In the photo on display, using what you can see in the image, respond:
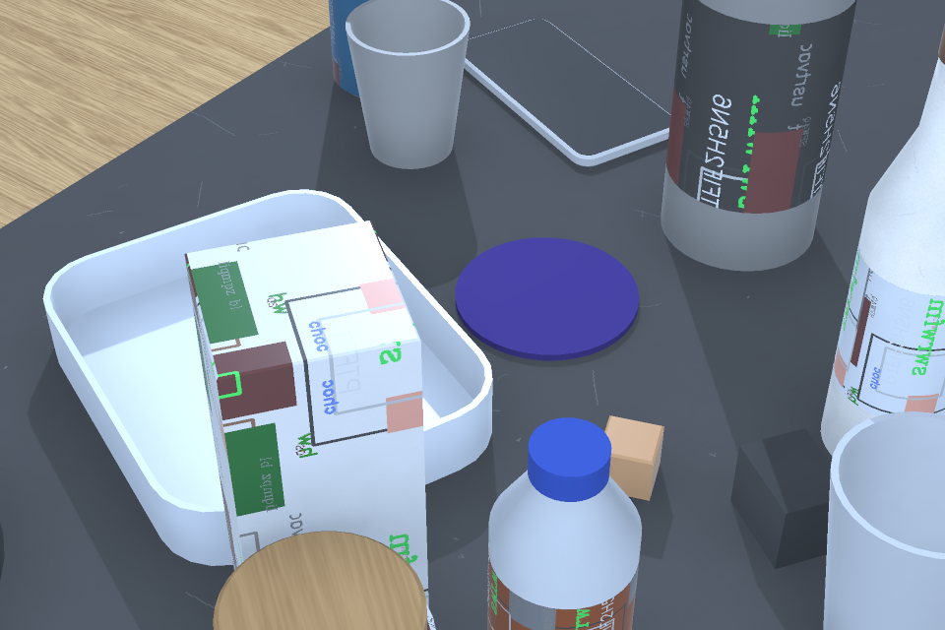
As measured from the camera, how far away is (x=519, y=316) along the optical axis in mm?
807

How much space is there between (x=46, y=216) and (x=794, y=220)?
0.428 metres

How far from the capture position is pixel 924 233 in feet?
2.071

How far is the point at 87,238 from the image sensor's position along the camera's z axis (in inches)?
34.07

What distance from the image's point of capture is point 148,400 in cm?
75.9

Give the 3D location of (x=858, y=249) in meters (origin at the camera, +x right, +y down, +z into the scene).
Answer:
(0.172, -0.029, 0.672)

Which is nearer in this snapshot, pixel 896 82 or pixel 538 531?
pixel 538 531

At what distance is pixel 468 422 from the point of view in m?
0.711

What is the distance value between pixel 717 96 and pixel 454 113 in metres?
0.188

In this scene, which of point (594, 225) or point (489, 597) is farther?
point (594, 225)

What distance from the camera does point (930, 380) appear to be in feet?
2.226

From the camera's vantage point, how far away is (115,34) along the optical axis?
245.0cm

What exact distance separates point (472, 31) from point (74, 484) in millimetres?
466

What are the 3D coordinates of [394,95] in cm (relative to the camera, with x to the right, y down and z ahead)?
(-4.5, -12.7, 87.7)

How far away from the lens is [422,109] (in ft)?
2.904

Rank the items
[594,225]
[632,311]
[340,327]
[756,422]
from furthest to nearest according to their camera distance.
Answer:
[594,225] > [632,311] > [756,422] > [340,327]

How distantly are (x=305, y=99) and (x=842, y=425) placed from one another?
1.408ft
